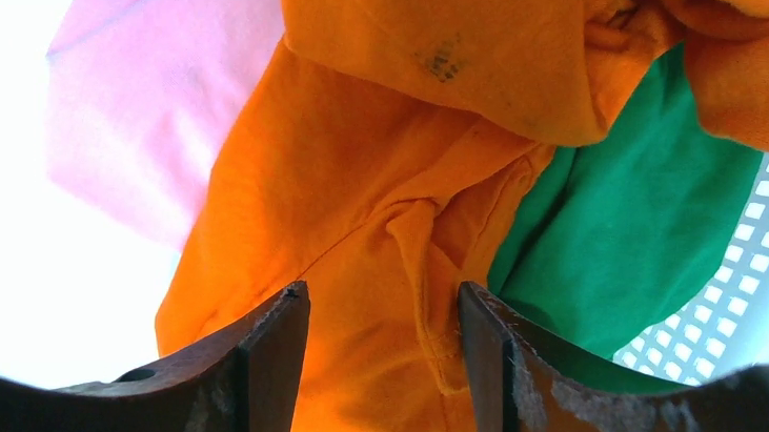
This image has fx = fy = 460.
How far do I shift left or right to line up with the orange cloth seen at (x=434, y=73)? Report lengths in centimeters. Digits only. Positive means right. 1.3
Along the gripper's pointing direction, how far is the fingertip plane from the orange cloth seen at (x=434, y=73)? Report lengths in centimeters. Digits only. 2.4
